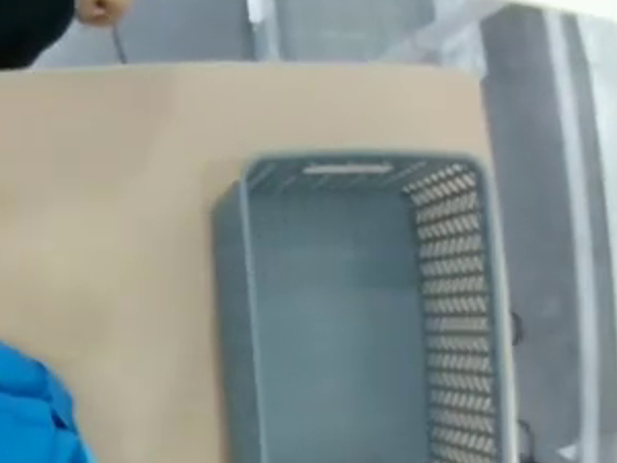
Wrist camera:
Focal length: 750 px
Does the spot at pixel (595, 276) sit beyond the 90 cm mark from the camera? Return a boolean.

True

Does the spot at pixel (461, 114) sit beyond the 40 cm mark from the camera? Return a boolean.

True

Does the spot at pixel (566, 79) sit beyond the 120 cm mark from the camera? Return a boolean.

True

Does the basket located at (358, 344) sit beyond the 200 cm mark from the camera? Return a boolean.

False

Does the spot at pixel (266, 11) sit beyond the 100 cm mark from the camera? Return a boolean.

True

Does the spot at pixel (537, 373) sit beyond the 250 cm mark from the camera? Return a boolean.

False

